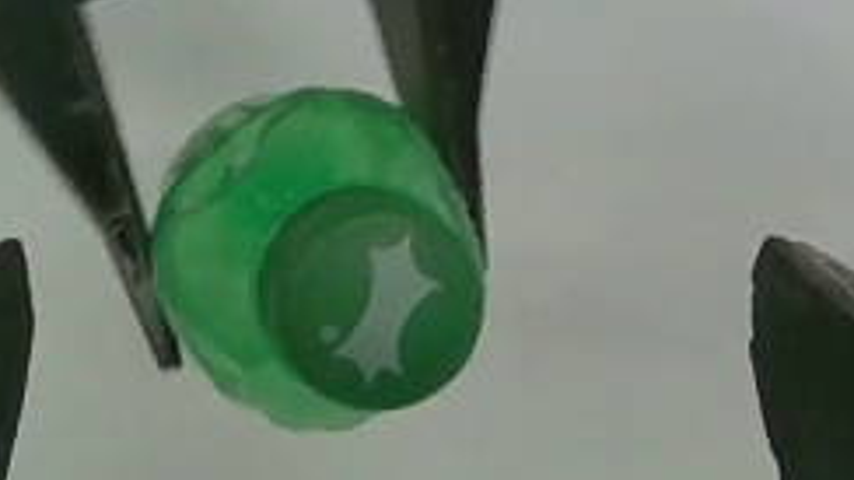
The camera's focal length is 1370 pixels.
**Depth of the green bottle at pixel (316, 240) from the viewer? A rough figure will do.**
0.19 m.

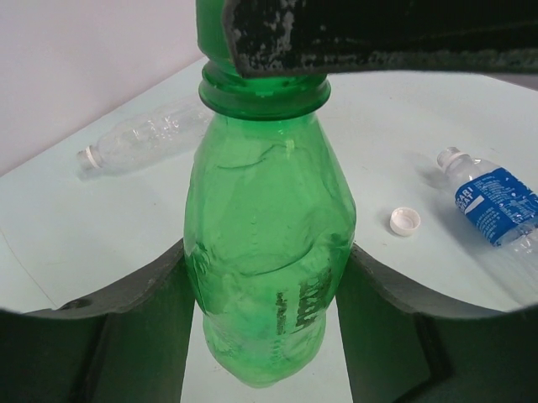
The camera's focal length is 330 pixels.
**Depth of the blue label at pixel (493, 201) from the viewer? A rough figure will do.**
0.32 m.

